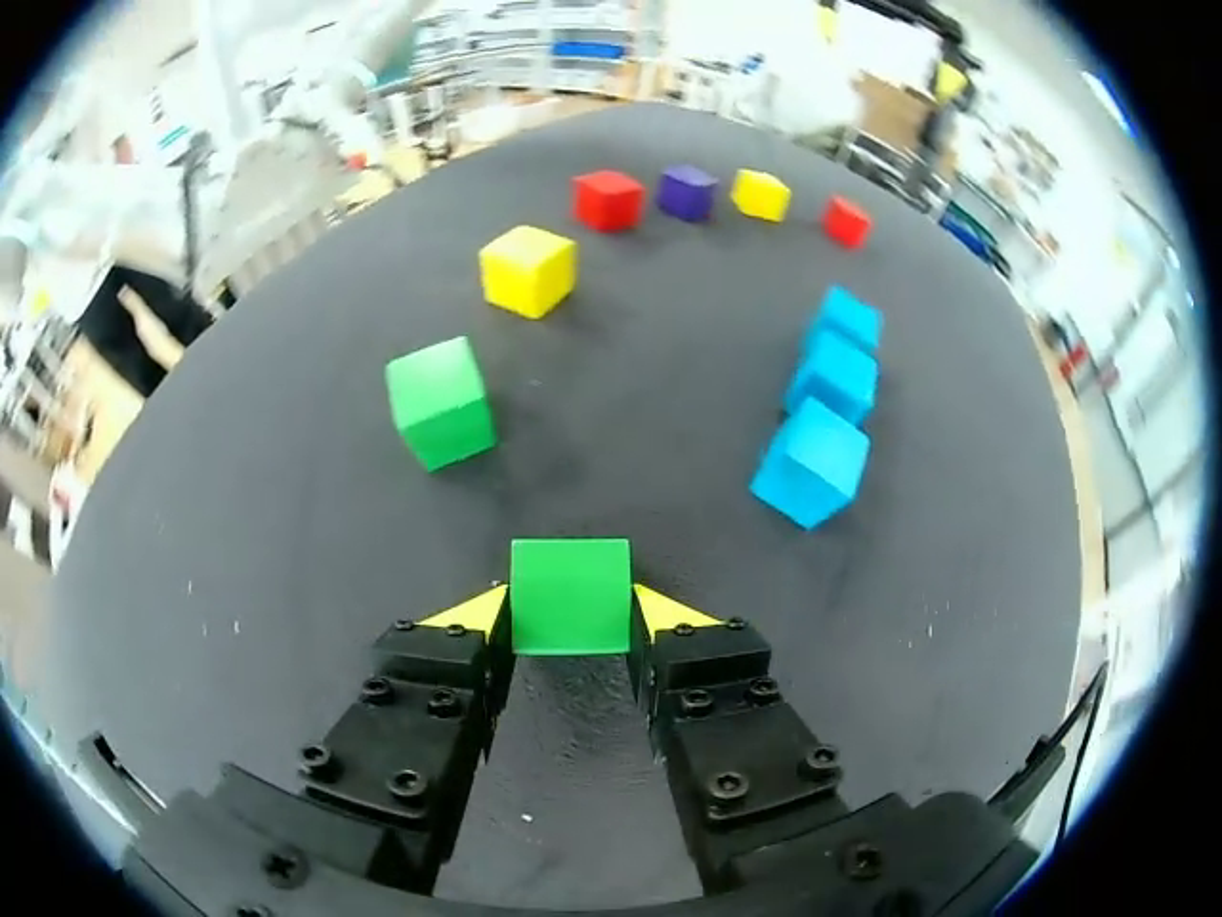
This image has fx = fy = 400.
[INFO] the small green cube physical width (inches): 1.2
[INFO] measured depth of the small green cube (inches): 3.8
